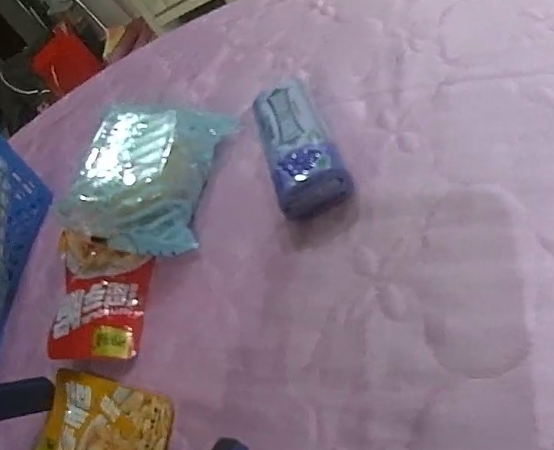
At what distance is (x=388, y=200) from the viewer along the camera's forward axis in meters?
0.185

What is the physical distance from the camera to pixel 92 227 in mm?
243

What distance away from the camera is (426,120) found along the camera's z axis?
200 millimetres

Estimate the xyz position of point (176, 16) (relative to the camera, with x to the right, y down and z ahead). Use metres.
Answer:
(-0.423, -0.792, 1.637)

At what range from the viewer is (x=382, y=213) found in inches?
7.18

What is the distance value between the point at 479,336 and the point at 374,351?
3.6 centimetres

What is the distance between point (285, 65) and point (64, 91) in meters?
1.898

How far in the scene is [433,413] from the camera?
0.424ft

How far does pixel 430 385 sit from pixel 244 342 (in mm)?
78

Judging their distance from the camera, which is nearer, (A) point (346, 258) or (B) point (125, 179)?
(A) point (346, 258)

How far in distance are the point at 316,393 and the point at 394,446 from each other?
0.034 m

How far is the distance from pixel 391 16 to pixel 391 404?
0.232m

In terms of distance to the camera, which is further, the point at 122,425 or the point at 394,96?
the point at 394,96

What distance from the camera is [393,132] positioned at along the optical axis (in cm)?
20.6

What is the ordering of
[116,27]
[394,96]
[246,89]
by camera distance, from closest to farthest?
[394,96] < [246,89] < [116,27]

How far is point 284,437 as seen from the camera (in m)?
0.151

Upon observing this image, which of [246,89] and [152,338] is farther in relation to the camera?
[246,89]

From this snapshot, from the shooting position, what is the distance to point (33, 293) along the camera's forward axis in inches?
12.30

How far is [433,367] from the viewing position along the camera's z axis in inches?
5.40

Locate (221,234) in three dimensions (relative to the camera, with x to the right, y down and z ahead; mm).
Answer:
(-27, 4, 226)

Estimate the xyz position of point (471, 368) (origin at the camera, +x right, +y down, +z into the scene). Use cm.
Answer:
(5.9, 4.4, 13.1)

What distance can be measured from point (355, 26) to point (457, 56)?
8.4 centimetres

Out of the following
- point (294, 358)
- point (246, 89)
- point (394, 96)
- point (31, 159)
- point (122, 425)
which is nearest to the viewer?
point (294, 358)
